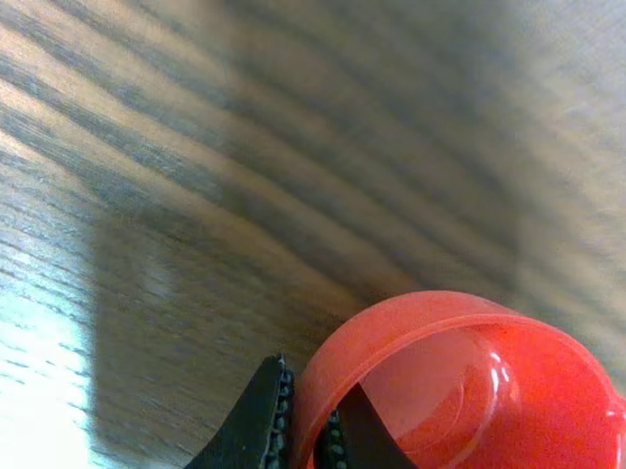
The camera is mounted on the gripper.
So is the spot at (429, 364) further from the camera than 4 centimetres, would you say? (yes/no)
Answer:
yes
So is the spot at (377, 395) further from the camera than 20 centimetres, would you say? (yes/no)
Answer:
no
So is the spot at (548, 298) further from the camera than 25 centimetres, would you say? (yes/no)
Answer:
no
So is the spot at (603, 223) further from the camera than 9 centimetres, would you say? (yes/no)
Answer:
yes
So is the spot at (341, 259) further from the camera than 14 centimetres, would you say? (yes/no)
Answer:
no
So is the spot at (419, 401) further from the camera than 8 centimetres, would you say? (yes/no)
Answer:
yes
